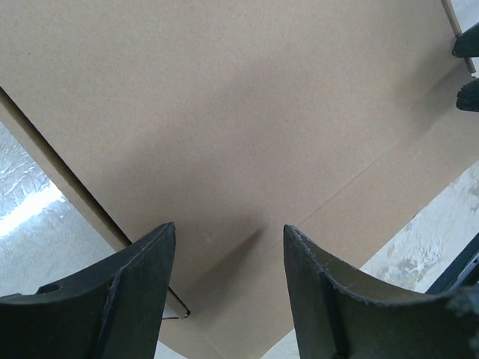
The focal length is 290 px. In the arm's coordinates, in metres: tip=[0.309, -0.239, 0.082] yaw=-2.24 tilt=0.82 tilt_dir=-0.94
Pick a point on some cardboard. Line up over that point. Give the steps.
Cardboard: pixel (233, 121)
Going straight down, the gripper lands at: (222, 225)
Offset right in the picture ~ 0.007 m
Offset up in the picture ~ 0.056 m
Picture right, in the arm's axes = (cos(yaw), sin(yaw)) = (cos(-2.24), sin(-2.24)) = (-0.620, -0.784)
Picture up, in the arm's axes = (-sin(yaw), cos(yaw)) = (0.784, -0.620)
Move = offset right * picture right + offset up * picture up = 0.007 * (-0.620, -0.784) + 0.056 * (0.784, -0.620) = (0.040, -0.040) m
Target = tip + move = (0.309, -0.239) + (0.040, -0.040) = (0.349, -0.279) m
Distance to move = sqrt(0.040**2 + (-0.040)**2) = 0.057 m
Lined up to begin with (within 0.02 m)? 0.057 >= 0.02, so no
